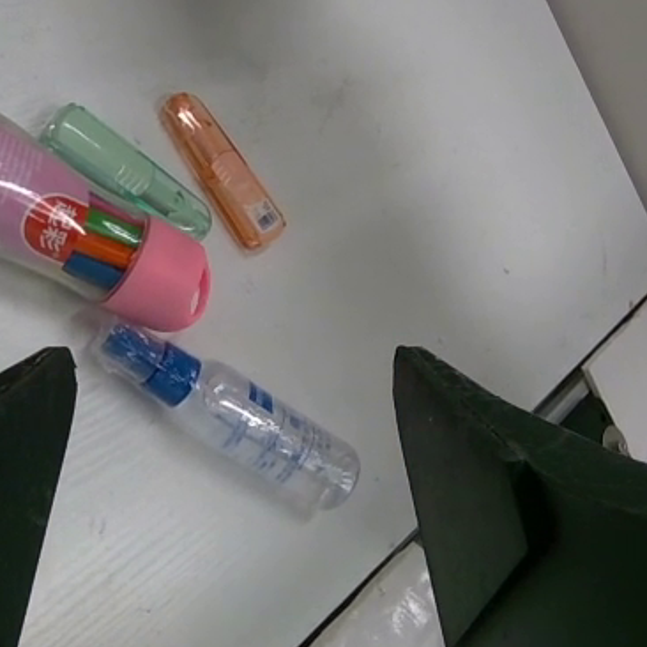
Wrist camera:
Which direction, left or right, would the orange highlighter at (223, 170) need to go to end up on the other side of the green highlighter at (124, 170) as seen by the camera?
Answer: Left.
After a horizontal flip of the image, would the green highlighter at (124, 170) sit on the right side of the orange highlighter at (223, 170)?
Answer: Yes.
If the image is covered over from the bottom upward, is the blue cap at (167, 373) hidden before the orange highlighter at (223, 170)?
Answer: Yes.
